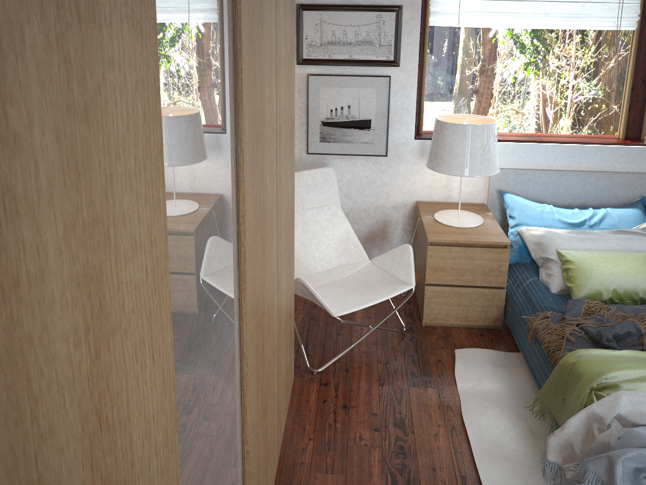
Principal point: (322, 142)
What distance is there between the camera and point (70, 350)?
0.45 metres

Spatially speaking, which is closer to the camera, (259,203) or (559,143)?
(259,203)

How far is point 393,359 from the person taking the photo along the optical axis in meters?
2.72

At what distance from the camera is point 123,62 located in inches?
21.0

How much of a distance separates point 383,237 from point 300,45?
4.38ft

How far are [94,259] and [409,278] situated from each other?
2.47 metres

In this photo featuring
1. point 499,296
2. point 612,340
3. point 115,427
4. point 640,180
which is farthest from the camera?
point 640,180

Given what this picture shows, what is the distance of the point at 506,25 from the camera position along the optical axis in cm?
333

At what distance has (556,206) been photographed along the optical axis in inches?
131

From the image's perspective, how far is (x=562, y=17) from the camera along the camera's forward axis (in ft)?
10.7

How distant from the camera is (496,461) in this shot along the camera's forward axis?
207cm

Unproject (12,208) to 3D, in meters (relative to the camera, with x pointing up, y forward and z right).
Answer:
(-0.04, 0.37, -0.21)

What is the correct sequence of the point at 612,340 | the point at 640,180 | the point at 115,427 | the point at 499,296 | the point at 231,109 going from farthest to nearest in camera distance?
the point at 640,180
the point at 499,296
the point at 612,340
the point at 231,109
the point at 115,427

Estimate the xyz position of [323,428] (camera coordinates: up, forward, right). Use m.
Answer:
(-1.17, 2.26, 0.00)

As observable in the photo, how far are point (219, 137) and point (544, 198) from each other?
291cm

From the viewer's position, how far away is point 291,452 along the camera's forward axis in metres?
2.13

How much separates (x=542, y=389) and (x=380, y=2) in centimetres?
216

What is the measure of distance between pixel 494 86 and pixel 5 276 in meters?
3.37

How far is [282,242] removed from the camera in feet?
5.74

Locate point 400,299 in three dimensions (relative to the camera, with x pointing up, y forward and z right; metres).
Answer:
(-0.94, 3.29, 0.46)

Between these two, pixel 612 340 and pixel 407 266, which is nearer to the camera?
pixel 612 340

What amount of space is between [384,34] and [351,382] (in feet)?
6.23

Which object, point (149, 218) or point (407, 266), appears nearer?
point (149, 218)
